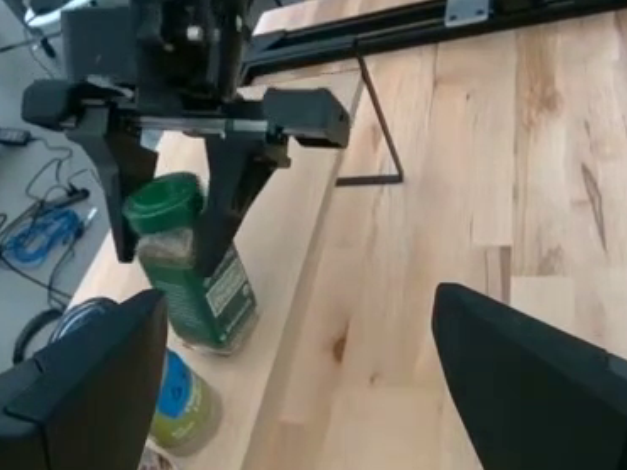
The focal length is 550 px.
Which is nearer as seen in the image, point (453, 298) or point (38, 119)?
point (453, 298)

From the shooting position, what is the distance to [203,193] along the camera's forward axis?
0.292m

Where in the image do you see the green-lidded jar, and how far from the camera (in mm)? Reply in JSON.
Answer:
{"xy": [186, 262], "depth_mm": 291}

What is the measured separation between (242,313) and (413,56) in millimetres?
516

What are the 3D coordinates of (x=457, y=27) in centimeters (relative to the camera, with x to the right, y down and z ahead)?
(17.9, -26.1, 70.4)

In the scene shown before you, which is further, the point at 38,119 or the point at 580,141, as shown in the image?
the point at 580,141

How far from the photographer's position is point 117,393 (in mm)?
76

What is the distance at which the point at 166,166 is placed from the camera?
1.651 ft

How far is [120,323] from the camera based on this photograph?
0.277ft

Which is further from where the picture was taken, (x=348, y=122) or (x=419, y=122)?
(x=419, y=122)

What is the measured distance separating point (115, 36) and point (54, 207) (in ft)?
7.290

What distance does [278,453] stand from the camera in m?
0.453

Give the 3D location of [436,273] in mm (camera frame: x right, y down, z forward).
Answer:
(110, 34, 511)

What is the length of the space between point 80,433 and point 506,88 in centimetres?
64.6

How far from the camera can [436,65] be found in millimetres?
699

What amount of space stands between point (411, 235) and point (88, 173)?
6.784 feet

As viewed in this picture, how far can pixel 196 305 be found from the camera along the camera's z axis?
1.009 feet

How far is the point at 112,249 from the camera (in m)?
0.452
